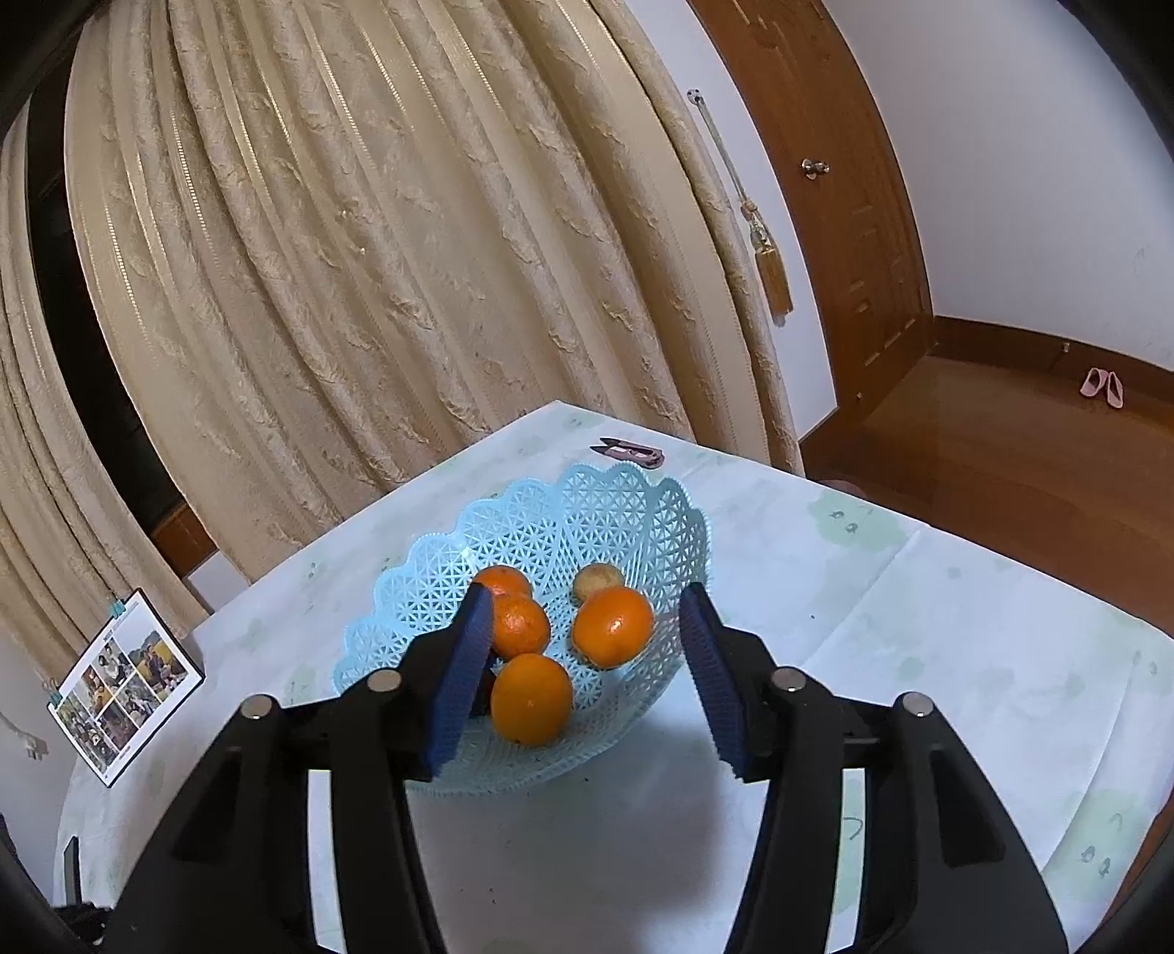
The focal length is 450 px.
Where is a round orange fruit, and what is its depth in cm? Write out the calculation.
Position in the image: (499, 577)
Endpoints: (472, 578), (528, 581)
Apparent size = sqrt((528 - 472)^2 + (581 - 578)^2) = 56 px
Real size ≈ 3.4 cm
Distance from the camera = focal length * real size / apparent size = 450 * 3.4 / 56 = 27.3 cm
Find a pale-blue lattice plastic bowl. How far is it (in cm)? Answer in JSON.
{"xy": [617, 518], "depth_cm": 26.8}
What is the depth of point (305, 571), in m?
0.470
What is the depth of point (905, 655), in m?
0.143
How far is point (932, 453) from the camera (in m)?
1.190
